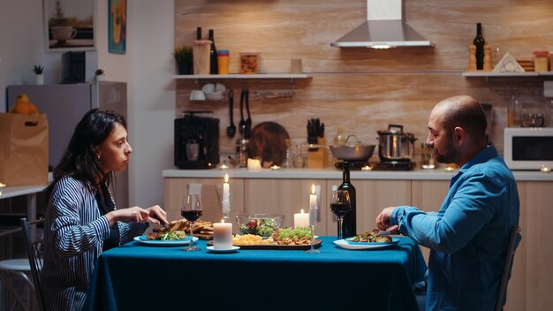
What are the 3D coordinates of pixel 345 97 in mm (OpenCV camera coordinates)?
(514, -429, 6188)

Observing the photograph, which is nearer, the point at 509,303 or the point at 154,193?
the point at 509,303

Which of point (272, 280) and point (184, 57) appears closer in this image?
point (272, 280)

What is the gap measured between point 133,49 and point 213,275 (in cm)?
384

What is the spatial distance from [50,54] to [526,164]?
3404mm

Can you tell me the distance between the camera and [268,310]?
2.87 meters

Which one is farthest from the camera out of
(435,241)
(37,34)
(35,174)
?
(37,34)

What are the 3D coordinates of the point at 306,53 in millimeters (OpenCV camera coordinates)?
(227, -759, 6203)

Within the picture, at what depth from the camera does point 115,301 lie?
9.62 ft

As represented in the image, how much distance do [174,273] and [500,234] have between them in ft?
3.67

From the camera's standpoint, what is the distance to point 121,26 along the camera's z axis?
6180mm

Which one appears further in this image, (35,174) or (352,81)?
(352,81)

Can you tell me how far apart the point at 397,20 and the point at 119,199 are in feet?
7.80

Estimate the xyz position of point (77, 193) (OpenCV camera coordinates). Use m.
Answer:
(-0.73, 0.14, 3.07)

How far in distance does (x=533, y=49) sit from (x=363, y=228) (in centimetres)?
180

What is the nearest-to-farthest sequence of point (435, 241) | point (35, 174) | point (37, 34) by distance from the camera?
point (435, 241) → point (35, 174) → point (37, 34)

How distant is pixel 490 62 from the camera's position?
19.1 feet

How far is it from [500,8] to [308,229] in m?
3.37

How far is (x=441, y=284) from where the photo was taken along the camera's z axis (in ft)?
9.29

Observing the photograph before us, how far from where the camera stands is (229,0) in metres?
6.31

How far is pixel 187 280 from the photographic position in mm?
2906

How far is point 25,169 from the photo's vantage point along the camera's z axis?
16.4ft

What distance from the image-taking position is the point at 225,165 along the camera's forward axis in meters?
6.11
